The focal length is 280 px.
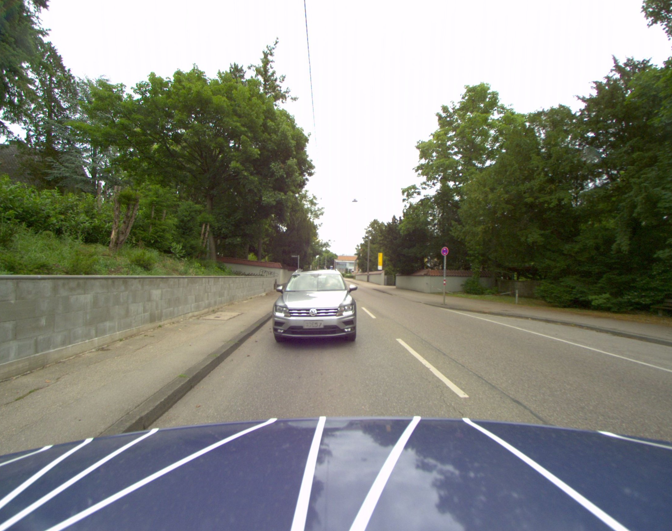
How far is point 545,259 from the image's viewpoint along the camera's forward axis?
14.7m

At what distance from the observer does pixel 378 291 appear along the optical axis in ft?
88.7

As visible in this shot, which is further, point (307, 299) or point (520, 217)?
point (520, 217)

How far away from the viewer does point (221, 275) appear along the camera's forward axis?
1552 centimetres

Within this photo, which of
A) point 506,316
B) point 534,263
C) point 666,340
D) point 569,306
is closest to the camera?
point 666,340

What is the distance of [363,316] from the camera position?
10.3 metres

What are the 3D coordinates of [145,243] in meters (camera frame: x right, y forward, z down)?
(-7.31, 10.41, -0.83)

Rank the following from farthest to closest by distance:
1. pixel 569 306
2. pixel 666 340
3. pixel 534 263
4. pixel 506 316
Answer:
1. pixel 534 263
2. pixel 569 306
3. pixel 506 316
4. pixel 666 340

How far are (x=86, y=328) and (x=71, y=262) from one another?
2178 millimetres

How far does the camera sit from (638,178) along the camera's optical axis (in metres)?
10.2

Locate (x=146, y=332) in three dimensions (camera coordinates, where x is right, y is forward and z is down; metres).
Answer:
(-4.19, 5.90, 1.48)

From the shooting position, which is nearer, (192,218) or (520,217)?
(192,218)

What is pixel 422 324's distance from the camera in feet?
29.2

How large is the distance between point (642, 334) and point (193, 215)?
16871 millimetres

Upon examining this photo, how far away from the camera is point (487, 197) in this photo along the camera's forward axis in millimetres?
14084

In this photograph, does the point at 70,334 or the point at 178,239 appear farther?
the point at 178,239

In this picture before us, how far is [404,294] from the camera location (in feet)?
75.3

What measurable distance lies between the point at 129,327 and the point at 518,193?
50.8 feet

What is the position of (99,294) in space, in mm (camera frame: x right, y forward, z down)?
(-4120, 4638, 498)

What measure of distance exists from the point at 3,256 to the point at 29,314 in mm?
2977

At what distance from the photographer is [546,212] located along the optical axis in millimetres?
14607

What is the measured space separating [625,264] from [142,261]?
59.8 ft

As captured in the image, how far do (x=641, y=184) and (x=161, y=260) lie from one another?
16.6 meters
